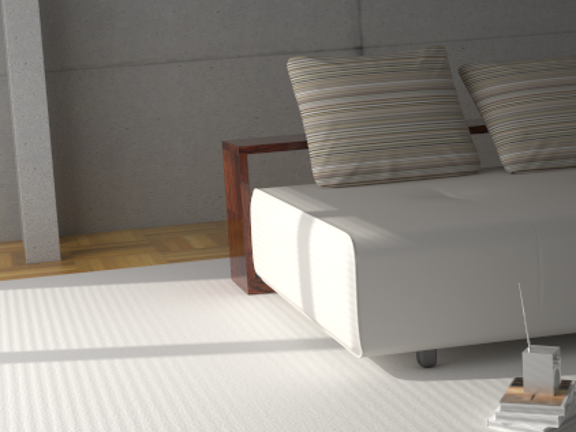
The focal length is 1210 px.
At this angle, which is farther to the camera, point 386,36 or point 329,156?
point 386,36

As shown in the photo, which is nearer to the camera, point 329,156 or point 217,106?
point 329,156

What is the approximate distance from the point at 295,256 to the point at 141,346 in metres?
0.73

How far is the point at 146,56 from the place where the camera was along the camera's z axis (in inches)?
311

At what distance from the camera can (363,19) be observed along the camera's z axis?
823cm

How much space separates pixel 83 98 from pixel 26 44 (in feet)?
3.58

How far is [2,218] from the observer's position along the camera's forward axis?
7800mm

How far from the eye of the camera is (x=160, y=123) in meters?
7.98

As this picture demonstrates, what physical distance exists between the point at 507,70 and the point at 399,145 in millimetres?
747

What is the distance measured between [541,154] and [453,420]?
2082mm

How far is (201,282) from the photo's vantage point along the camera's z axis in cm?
614

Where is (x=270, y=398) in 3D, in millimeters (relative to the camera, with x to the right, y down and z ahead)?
(-61, 623, 4141)

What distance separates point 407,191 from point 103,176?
3.18 meters

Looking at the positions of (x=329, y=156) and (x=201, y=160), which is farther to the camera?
(x=201, y=160)

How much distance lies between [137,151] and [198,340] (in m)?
3.19

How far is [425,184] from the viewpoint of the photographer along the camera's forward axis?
544 centimetres

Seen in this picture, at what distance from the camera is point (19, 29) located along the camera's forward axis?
6.75 metres

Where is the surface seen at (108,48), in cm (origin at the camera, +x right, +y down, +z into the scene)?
(-118, -110, 782)

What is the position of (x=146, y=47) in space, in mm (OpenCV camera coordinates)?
(-931, -1116, 7883)

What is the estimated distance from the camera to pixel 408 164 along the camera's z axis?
5535 mm

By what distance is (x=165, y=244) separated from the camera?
7.34 meters
